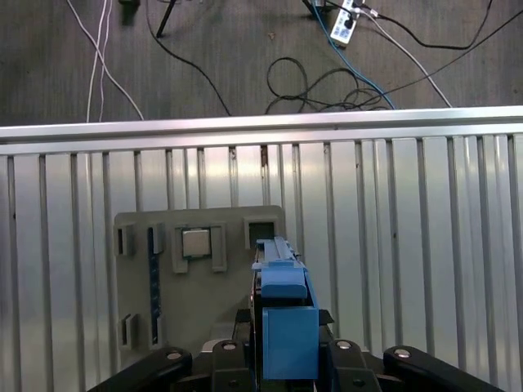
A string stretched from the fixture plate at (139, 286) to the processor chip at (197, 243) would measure 9 cm.
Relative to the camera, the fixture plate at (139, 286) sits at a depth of 39 cm.
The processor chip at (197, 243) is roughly 3 cm across.
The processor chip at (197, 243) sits 39 cm from the camera.
